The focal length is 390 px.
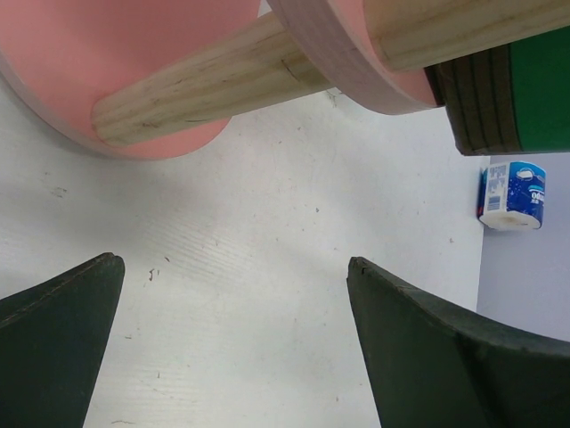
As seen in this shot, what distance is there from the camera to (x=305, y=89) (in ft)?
0.416

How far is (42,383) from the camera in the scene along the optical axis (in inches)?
3.41

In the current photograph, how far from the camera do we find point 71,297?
4.01 inches

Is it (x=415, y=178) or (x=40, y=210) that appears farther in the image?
(x=415, y=178)

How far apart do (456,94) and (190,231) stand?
209mm

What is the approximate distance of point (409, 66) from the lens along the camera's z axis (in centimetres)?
10.9

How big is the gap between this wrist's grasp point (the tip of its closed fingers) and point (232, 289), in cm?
17.9

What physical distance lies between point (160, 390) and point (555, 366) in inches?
10.58

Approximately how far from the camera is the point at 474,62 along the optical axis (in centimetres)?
12.0

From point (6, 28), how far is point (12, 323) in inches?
6.69

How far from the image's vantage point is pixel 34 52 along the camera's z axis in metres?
0.184

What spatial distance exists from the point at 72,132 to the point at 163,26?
0.094 metres

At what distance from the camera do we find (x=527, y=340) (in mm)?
76

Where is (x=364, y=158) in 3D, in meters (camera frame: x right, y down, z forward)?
(0.097, -0.069, 0.488)

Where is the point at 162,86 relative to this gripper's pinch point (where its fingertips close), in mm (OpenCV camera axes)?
(-32, -73, 13)

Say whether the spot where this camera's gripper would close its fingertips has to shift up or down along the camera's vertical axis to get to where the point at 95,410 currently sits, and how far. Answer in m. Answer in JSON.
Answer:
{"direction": "down", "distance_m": 0.106}

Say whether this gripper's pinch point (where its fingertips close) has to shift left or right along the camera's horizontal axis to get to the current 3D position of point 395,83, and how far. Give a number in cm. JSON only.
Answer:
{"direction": "right", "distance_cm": 5.1}

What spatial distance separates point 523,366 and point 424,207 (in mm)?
594

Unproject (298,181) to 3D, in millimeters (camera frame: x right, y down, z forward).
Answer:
(13, -32, 390)

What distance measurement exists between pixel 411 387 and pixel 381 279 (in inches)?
1.24

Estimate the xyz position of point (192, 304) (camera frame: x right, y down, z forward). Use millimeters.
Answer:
(-71, 69, 289)

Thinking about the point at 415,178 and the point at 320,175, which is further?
the point at 415,178

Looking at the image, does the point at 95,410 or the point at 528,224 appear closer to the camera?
the point at 95,410

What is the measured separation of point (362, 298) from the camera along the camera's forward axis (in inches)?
5.20

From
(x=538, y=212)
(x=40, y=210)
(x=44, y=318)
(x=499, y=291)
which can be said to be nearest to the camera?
(x=44, y=318)

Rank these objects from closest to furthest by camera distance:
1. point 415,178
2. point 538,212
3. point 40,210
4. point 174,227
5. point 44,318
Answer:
point 44,318 → point 40,210 → point 174,227 → point 415,178 → point 538,212

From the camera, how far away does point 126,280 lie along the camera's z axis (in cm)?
24.8
